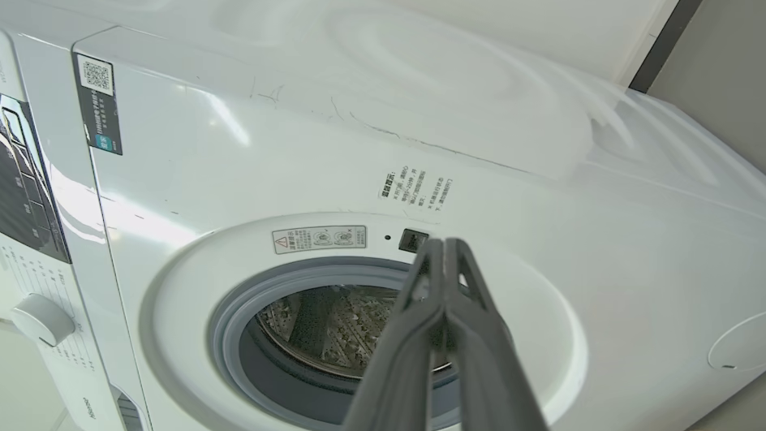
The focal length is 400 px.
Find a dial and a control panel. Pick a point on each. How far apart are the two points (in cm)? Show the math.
Dial: pixel (41, 320), depth ≈ 37.2 cm
Control panel: pixel (3, 167), depth ≈ 29.2 cm
Difference across the image ≈ 14.5 cm
Depth difference = 37.2 - 29.2 = 8.0 cm
Straight-line distance = √(difference across the image² + depth difference²) = √(14.5² + 8.0²) = 16.6 cm
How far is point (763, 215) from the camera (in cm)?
39.8
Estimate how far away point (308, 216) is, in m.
0.33
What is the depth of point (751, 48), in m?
0.63
